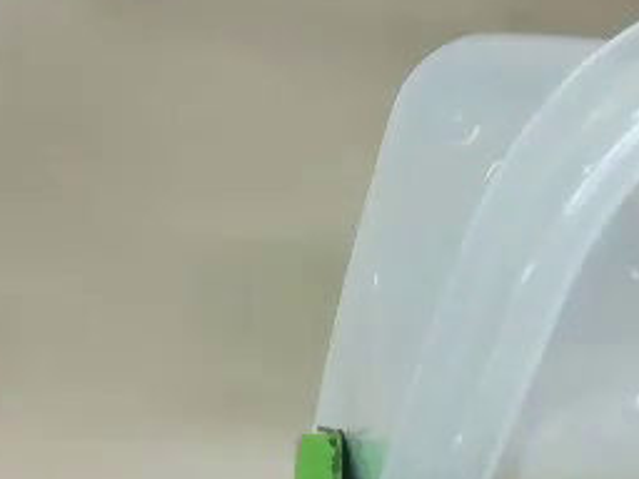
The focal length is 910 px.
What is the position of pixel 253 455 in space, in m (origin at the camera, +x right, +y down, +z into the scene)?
(-0.030, 0.099, 0.406)

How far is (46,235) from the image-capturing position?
34.1cm

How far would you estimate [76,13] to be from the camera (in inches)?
12.35

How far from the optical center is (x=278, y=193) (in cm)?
36.1

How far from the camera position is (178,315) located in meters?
0.37

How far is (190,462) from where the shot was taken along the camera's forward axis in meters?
0.40

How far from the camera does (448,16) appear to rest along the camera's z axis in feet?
1.15

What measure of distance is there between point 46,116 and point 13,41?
0.102 ft

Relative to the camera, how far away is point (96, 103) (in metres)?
0.33

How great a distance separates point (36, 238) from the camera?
0.34 m

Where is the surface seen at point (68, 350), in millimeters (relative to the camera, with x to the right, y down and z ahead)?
(-104, 45, 363)

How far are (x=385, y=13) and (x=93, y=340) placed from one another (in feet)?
0.58

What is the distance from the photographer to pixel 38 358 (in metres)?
0.36

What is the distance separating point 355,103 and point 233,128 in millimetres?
50

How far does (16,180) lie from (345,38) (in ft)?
0.45

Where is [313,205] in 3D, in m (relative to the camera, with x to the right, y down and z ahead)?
(-0.002, -0.014, 0.367)
